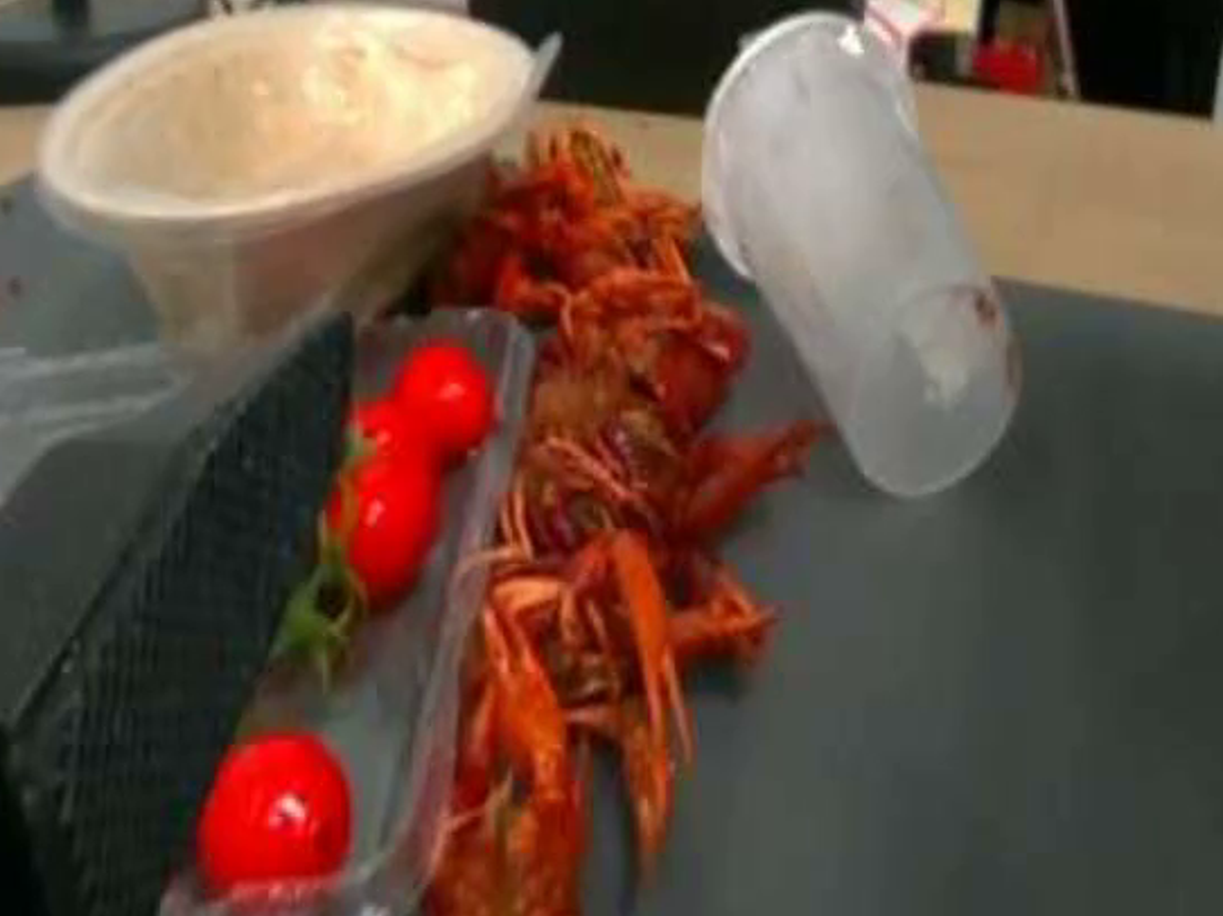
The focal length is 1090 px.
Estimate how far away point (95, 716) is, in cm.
7.4
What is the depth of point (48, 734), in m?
0.07
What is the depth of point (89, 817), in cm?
7.4
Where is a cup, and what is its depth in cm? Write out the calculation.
Position in the image: (826, 206)
Opposite edges: (764, 296), (955, 215)
Apparent size = sqrt((955 - 764)^2 + (296 - 215)^2) = 207 px
Actual size: about 7.2 cm
Depth = focal length * actual size / apparent size = 1090 * 7.2 / 207 = 37.9 cm
